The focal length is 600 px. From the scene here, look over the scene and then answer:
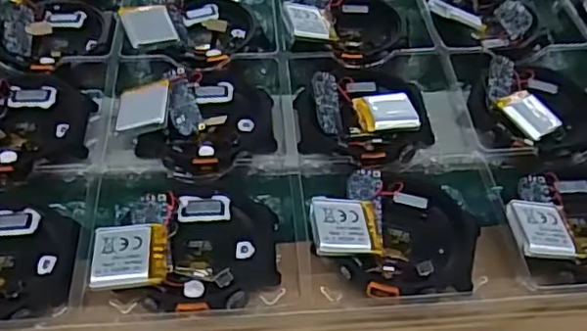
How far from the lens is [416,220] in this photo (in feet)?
0.72

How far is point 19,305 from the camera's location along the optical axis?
18.5cm

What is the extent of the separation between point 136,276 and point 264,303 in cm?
4.3

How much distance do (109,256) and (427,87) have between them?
15.5 cm

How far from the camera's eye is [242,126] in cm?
24.8

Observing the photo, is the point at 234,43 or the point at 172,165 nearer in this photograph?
the point at 172,165

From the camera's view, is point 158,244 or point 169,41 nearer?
point 158,244

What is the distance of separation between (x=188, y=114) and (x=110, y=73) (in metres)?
0.04

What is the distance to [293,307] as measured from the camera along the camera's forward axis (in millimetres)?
202

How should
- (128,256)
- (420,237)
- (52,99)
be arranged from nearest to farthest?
(128,256) → (420,237) → (52,99)

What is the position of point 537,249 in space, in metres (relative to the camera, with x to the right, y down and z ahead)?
(0.079, 0.027, 0.195)

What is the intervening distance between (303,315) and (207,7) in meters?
0.16

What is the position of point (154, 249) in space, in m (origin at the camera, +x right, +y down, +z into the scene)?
(-0.045, 0.027, 0.193)

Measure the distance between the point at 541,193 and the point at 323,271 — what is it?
0.09m

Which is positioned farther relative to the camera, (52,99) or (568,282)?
(52,99)

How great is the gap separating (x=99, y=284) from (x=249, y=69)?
125mm

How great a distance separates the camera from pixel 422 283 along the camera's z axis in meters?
0.20

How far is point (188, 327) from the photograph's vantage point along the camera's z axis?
0.20 metres

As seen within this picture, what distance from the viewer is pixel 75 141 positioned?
23.7 centimetres

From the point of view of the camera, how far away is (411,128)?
0.776 ft

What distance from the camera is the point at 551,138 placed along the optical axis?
0.24 meters

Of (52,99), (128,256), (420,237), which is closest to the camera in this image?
(128,256)

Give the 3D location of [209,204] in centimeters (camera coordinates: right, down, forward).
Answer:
(-3.0, 1.4, 21.6)
